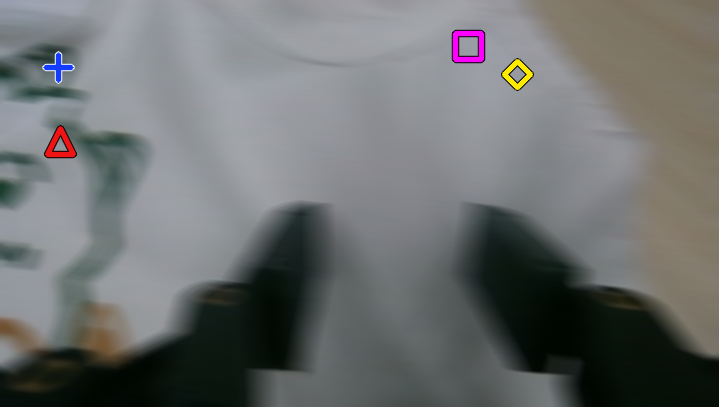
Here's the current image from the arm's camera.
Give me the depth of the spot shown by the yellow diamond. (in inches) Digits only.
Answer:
5.0
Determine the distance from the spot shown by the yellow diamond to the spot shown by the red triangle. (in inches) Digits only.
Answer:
6.1
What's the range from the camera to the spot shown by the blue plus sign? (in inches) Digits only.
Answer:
5.0
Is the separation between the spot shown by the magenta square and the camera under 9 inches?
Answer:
yes
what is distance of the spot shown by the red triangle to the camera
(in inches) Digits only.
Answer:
4.7
